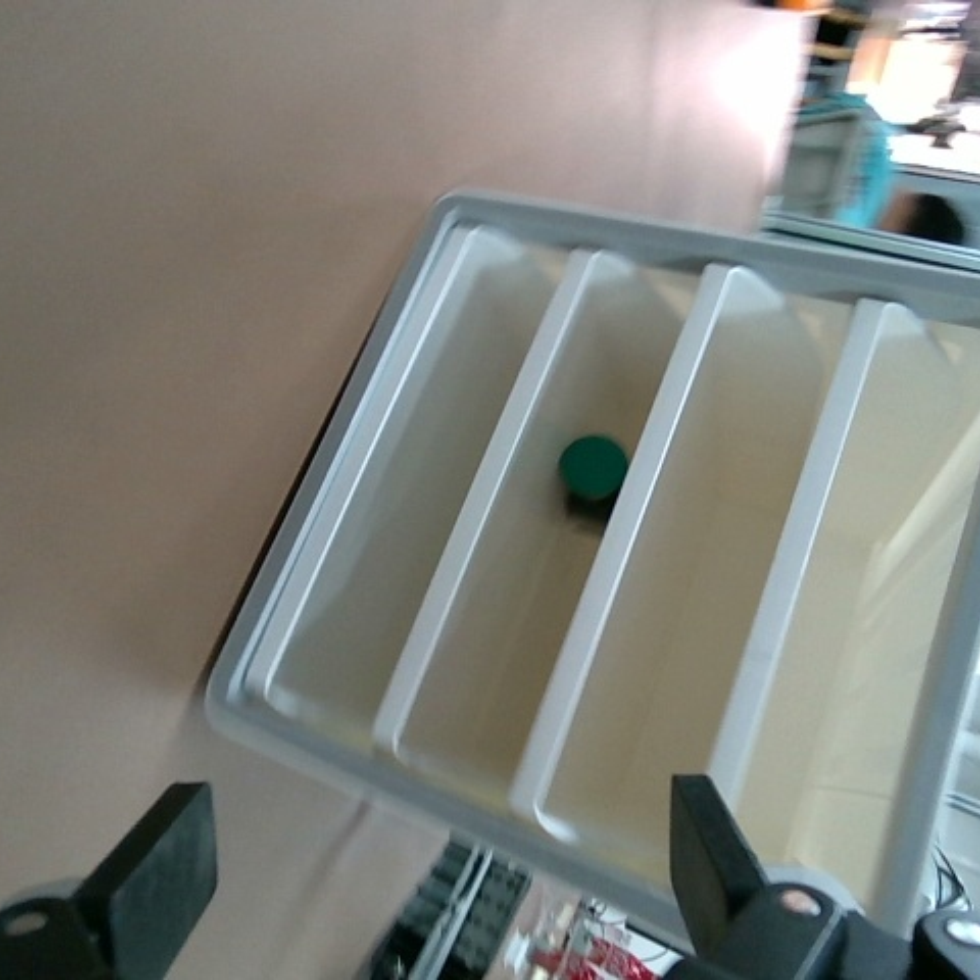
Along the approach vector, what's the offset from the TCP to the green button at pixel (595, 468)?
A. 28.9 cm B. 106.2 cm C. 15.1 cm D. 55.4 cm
A. 28.9 cm
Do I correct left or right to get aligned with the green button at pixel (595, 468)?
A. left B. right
B. right
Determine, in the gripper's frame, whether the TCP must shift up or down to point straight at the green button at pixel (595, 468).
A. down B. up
B. up
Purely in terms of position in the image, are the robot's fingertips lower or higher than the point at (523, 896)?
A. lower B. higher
B. higher
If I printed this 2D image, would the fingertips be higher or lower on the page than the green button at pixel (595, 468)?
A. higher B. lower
B. lower
